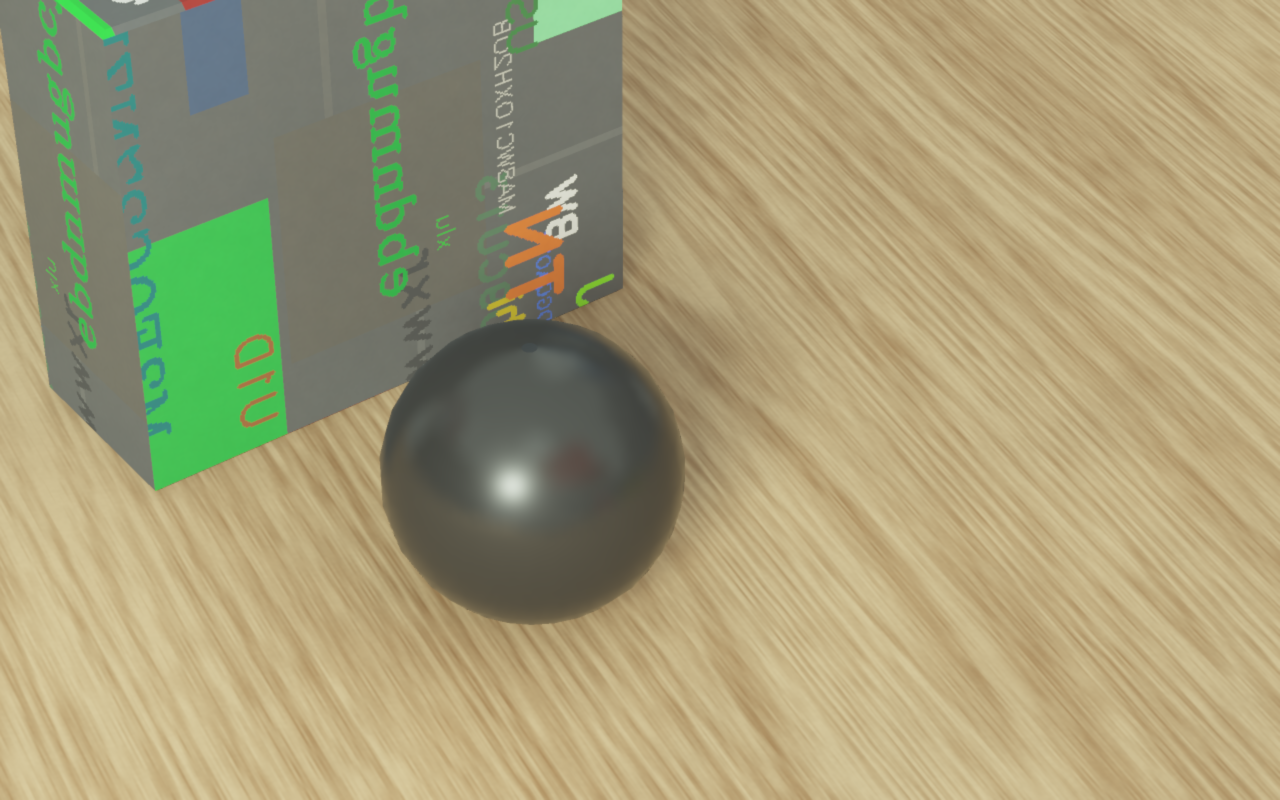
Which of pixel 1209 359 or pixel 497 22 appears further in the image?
pixel 1209 359

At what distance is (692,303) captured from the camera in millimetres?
486

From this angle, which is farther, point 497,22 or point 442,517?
point 497,22

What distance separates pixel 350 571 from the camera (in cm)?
43.6

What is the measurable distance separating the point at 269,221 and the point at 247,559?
0.151 ft

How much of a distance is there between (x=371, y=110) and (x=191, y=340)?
0.130ft

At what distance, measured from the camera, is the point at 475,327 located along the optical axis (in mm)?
472

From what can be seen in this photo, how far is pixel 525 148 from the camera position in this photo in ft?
1.51

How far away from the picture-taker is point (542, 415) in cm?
40.3

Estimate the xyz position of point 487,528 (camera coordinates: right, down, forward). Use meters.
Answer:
(-0.019, 0.016, 0.403)

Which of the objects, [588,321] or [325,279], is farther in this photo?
[588,321]

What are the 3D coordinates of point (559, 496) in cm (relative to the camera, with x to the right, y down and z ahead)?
(-1.0, 1.2, 40.2)

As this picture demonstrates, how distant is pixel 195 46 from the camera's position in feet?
1.36

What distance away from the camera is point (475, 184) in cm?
45.8

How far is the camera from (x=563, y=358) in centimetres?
40.9

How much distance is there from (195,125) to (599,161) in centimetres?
7.2

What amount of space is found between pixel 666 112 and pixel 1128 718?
6.15 inches

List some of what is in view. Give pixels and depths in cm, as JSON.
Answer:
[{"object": "ball", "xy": [532, 471], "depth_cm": 40.2}]
